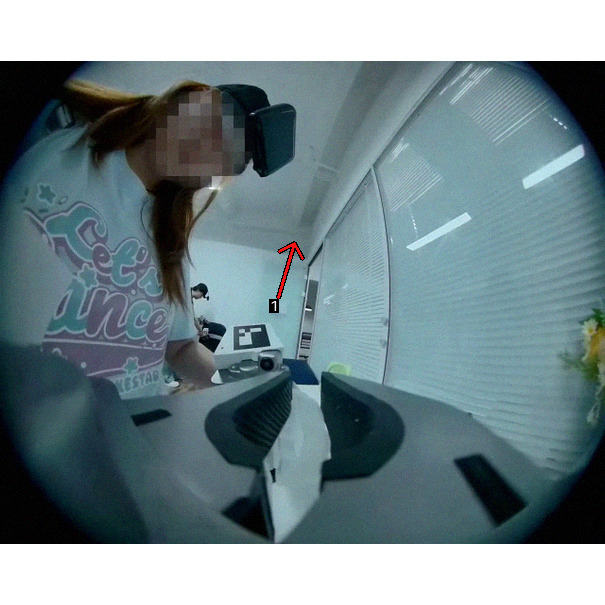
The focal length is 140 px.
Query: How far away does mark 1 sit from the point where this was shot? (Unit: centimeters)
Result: Somewhere near 268 centimeters.
